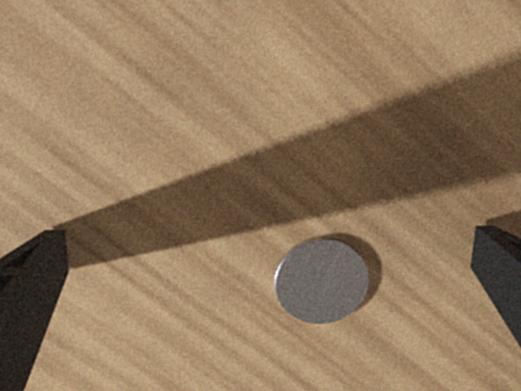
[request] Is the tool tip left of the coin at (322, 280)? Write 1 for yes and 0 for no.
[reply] 1
